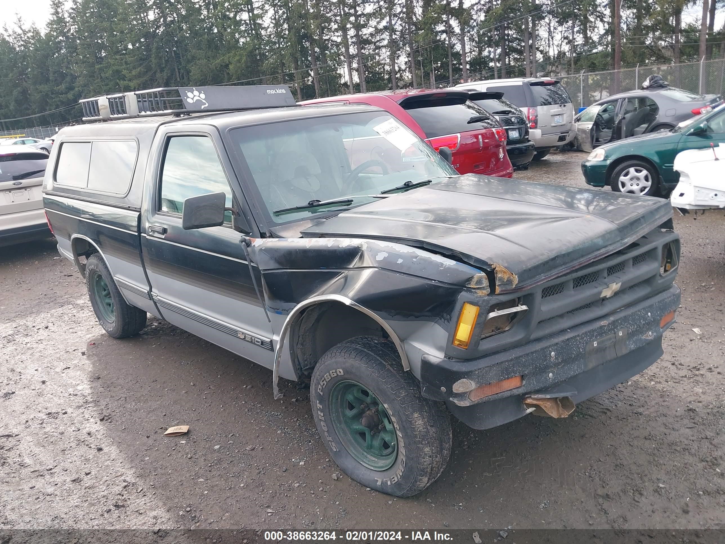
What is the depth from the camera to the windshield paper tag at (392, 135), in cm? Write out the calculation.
Edges: (380, 122), (411, 146)
Physical size across the line of sight ≈ 27.8 cm
Size in the image = sqrt((411 - 380)^2 + (146 - 122)^2) = 39 px
Focal length ≈ 590 px
Distance from the camera = focal length * physical size / size in the image = 590 * 27.8 / 39 = 420.6 cm
